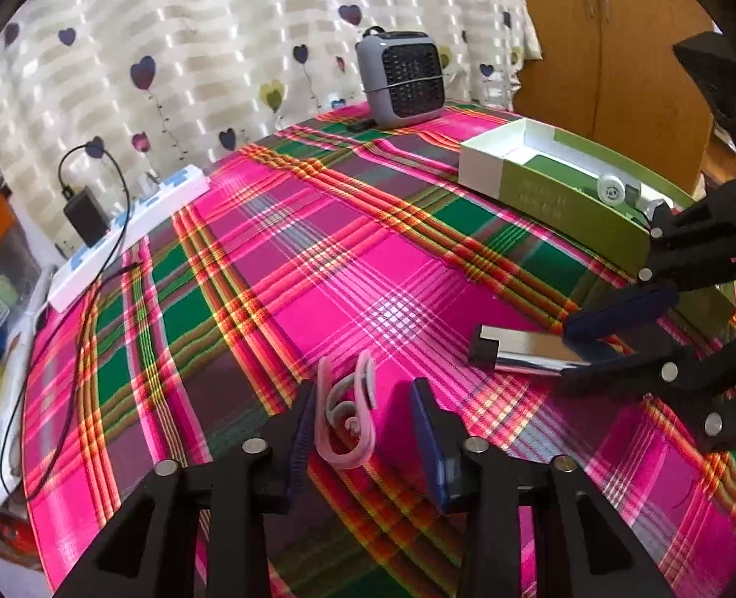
How far away does the pink clip seen at 346,412 sit from the point where this was shot?
[A] 12.4 cm [B] 18.0 cm [C] 26.2 cm
Answer: [A]
what is distance of the surface at 298,270 to the camera
[A] 40.6 cm [B] 18.7 cm
Answer: [B]
In this picture, how far from the camera is the surface at 223,391?
[A] 8.0 cm [B] 13.8 cm
Answer: [B]
What's the camera's distance to the surface at 310,125?
[A] 20.4 cm [B] 10.1 cm [C] 5.0 cm [D] 41.3 cm
Answer: [D]
